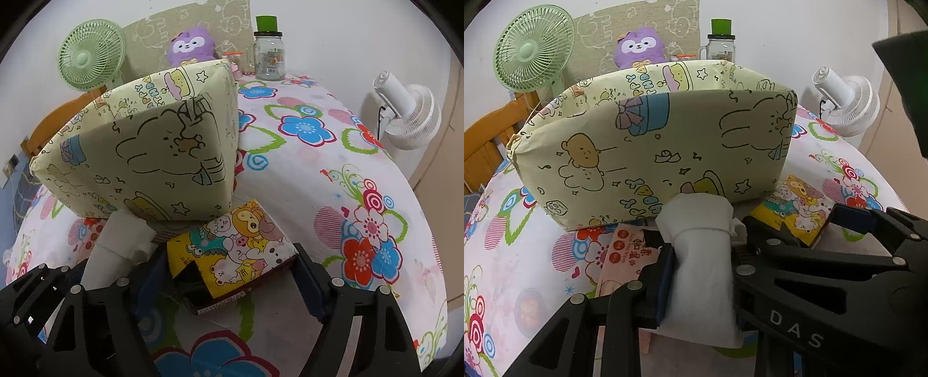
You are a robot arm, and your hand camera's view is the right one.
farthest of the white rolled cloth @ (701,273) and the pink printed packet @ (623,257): the pink printed packet
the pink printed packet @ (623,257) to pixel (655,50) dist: 19.4 inches
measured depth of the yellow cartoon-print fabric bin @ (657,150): 4.2 inches
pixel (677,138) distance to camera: 4.1 inches
